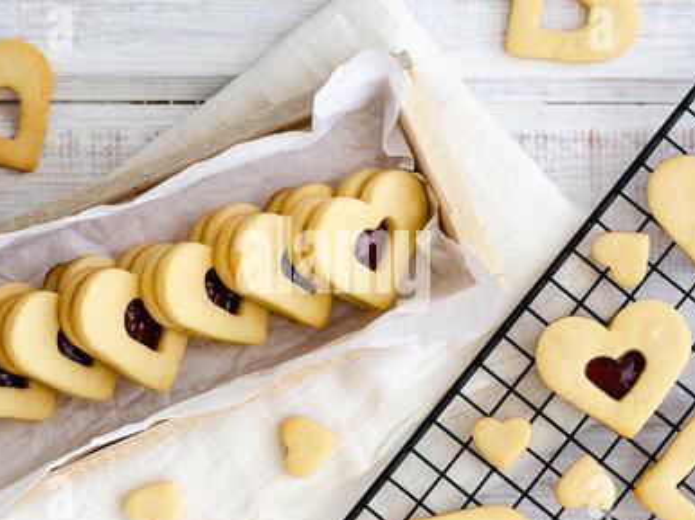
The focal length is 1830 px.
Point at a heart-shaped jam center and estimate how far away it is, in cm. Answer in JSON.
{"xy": [616, 373], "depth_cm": 74.3}
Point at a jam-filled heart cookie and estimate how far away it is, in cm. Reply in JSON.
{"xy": [616, 362], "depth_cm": 74.4}
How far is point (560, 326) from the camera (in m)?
0.742
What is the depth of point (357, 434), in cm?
75.0
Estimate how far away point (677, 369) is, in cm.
73.8
